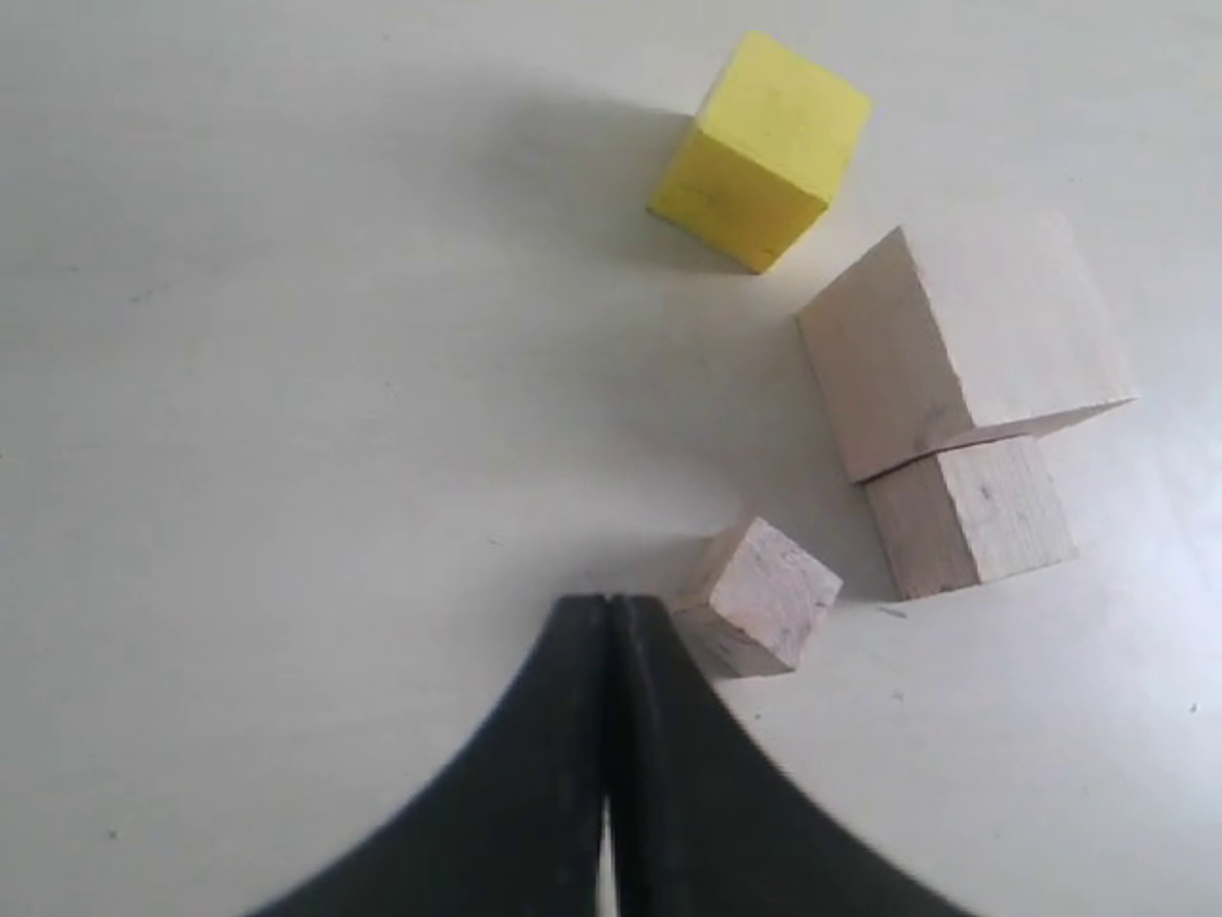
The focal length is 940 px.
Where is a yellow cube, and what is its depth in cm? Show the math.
Position in the image: (757, 167)
Edges: (697, 116), (833, 195)
Span in the image = √((833 - 697)² + (195 - 116)²) = 157 px
True span ≈ 6.1 cm
Distance = focal length · true span / span in the image = 940 · 6.1 / 157 = 36.5 cm
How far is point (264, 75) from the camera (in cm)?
37.6
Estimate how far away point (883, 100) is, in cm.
47.8
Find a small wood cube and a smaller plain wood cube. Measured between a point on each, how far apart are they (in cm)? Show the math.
Small wood cube: pixel (753, 606), depth ≈ 32.3 cm
Smaller plain wood cube: pixel (969, 516), depth ≈ 35.1 cm
Offset across the image ≈ 8.9 cm
Depth offset = 35.1 - 32.3 = 2.8 cm
Distance = √(offset across the image² + depth offset²) = √(8.9² + 2.8²) = 9.3 cm
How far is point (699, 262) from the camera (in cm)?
41.1
